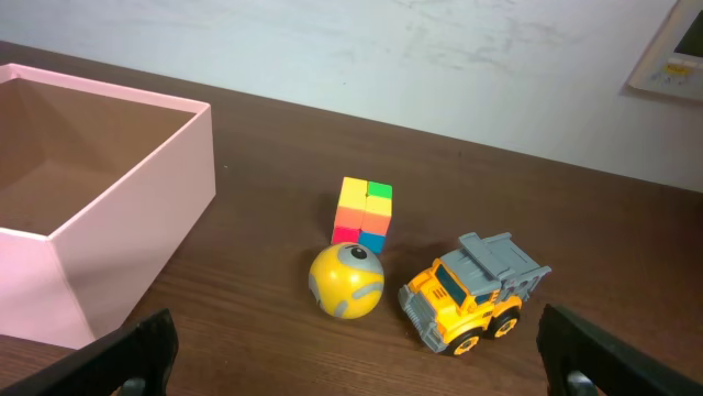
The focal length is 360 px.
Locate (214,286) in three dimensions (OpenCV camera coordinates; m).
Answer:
(-0.108, 0.072, 0.287)

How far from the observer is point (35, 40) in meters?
0.618

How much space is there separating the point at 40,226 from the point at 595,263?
550 millimetres

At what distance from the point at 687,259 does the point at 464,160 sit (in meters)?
0.291

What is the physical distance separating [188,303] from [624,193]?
617 mm

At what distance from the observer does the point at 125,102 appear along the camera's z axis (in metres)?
0.327

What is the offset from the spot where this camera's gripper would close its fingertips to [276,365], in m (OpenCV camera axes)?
(-0.049, 0.081, 0.149)

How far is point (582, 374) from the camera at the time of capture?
3.07 inches

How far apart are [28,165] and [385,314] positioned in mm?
374

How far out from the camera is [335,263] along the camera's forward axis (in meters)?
0.257

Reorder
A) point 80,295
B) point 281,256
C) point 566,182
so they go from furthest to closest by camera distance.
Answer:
point 566,182 > point 281,256 > point 80,295

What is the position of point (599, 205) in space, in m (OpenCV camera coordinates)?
(0.355, 0.012, 0.500)

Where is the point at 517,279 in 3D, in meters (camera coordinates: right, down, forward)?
(0.124, 0.061, 0.259)

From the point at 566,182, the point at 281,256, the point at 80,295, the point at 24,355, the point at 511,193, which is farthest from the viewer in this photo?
the point at 566,182

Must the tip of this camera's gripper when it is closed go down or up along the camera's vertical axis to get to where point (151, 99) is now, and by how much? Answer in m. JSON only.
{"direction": "up", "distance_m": 0.124}

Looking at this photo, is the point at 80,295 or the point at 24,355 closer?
the point at 80,295

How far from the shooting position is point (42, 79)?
32.3cm

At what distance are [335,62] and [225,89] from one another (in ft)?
0.648

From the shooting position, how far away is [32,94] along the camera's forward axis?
328 millimetres

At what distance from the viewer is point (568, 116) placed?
0.584 m

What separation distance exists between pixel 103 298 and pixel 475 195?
16.05 inches

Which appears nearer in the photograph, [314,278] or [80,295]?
[80,295]

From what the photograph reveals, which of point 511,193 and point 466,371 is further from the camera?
point 511,193

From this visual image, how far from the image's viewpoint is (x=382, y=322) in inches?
11.24

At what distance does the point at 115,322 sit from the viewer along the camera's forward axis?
23.9 cm

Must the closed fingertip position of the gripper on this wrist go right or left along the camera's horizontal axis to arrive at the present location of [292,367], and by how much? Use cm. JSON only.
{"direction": "left", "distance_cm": 3.8}

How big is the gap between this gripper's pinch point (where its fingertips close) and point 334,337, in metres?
0.187
